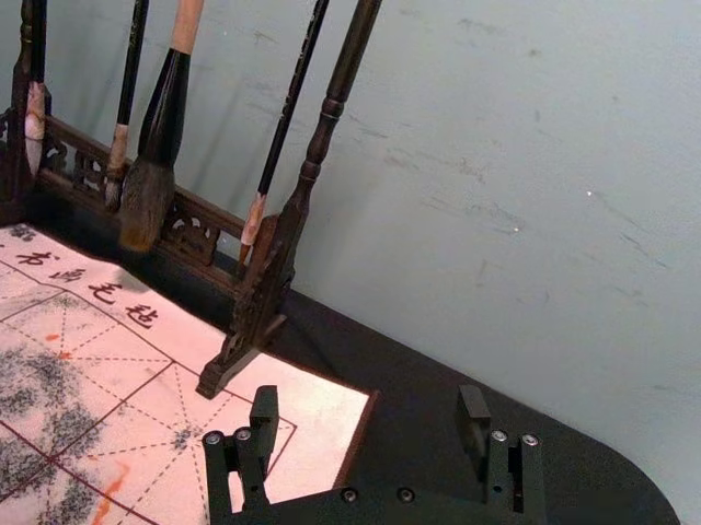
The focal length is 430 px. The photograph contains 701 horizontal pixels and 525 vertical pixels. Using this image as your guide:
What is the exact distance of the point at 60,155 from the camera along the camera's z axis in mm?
388

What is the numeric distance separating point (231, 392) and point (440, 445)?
0.161 metres

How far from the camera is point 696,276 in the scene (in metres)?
0.345

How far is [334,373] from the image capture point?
0.356m

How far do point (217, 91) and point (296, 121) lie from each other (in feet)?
0.285

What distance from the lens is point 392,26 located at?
0.355 metres

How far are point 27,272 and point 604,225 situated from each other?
46.3 cm

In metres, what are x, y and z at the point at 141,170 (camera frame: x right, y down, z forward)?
(-0.137, -0.062, 0.285)

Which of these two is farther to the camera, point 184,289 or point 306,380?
point 184,289

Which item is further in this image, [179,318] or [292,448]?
[179,318]

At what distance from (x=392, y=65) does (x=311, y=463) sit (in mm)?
315

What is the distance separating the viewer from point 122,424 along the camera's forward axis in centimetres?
25.3

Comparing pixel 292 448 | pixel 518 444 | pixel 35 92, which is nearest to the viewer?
pixel 518 444

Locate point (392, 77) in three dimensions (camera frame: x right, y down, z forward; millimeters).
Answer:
(38, -158, 366)

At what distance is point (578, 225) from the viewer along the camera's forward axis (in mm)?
357

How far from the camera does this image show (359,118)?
0.383m

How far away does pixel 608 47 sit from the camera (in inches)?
12.49

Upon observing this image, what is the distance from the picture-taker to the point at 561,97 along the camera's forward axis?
33.5cm

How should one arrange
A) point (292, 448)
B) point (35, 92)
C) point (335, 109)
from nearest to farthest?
1. point (335, 109)
2. point (292, 448)
3. point (35, 92)

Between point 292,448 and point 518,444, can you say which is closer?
point 518,444

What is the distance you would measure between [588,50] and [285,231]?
0.265m

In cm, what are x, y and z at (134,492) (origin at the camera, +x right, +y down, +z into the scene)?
(-11.2, 12.1, 22.4)

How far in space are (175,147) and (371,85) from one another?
0.178 m
